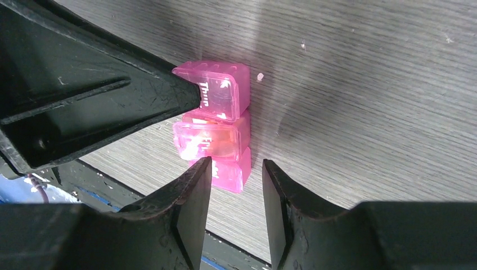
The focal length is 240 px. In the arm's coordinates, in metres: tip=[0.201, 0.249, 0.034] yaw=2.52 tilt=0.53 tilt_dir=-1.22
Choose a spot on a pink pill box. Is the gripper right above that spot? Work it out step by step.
Pink pill box: pixel (206, 138)
Where the gripper would land: (235, 162)
Offset right in the image ≈ -0.017 m
Offset up in the image ≈ 0.016 m
Image right, in the arm's axes = (cos(yaw), sin(yaw)) = (cos(2.52), sin(2.52)) = (-0.813, 0.582)
Image up, in the arm's axes = (-sin(yaw), cos(yaw)) = (-0.582, -0.813)
Move = offset right × image right + offset up × image up = -0.017 × (-0.813, 0.582) + 0.016 × (-0.582, -0.813) = (0.005, -0.023) m
Target = tip + move = (0.201, 0.249) + (0.005, -0.023) = (0.206, 0.226) m
Distance to move = √(0.005² + (-0.023)²) = 0.024 m
Lined up (within 0.02 m)? 0.024 ≥ 0.02, so no
